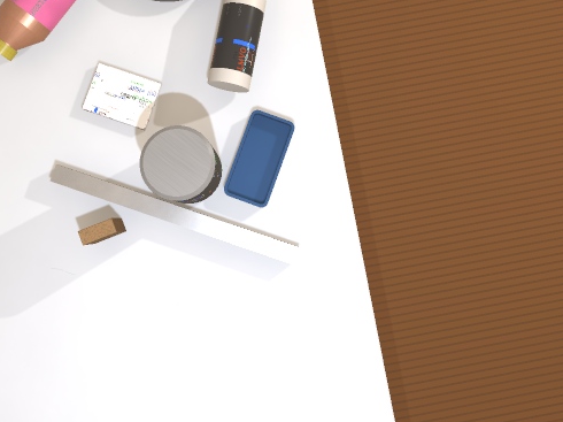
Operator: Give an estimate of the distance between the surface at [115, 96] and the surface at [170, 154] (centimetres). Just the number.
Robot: 14.9
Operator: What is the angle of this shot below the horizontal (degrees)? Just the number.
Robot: 88
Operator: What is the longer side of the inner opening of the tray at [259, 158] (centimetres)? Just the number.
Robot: 9.5
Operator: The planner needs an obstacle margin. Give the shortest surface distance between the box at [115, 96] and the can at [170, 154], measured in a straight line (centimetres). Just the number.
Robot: 3.2
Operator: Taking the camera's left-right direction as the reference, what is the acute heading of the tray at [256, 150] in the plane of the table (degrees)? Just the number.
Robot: 70
